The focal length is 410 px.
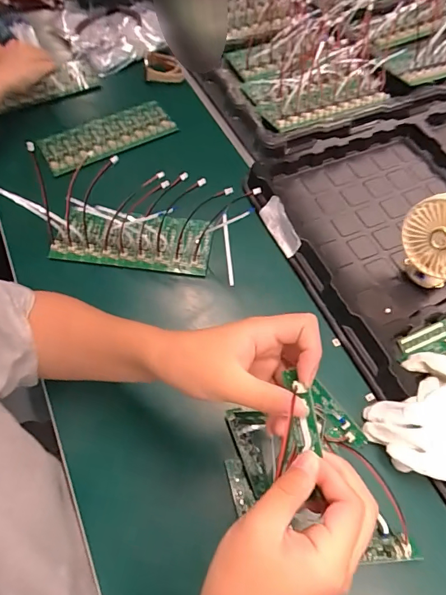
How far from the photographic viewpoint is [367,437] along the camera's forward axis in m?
0.401

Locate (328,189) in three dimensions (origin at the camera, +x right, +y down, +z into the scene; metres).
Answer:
(0.142, -0.146, 0.551)

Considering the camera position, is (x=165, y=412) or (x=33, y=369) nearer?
(x=33, y=369)

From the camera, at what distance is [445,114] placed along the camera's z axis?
61.5 cm

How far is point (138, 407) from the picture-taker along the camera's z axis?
43.9cm

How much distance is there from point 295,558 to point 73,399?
28.9cm

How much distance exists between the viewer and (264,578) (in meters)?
0.215

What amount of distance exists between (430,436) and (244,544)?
228 millimetres

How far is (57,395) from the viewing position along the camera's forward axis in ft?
1.386

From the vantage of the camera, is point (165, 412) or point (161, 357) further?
point (165, 412)

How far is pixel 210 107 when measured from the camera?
64.2 cm

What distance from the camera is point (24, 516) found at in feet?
0.959

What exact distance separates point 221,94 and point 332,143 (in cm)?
19.5

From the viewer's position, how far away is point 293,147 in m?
0.574

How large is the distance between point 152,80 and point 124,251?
1.134ft

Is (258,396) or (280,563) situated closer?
(280,563)

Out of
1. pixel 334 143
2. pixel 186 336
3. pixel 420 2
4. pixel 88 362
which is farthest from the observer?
pixel 420 2

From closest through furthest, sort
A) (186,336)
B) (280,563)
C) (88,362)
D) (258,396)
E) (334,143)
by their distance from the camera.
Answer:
(280,563), (258,396), (186,336), (88,362), (334,143)

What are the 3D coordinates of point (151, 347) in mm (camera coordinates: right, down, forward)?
(-52, 36, 297)

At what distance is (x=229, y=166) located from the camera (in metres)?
0.591

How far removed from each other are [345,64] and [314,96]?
0.274 feet

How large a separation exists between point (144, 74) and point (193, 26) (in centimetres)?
15.4

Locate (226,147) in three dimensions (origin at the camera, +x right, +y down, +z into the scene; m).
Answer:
(0.005, -0.222, 0.607)
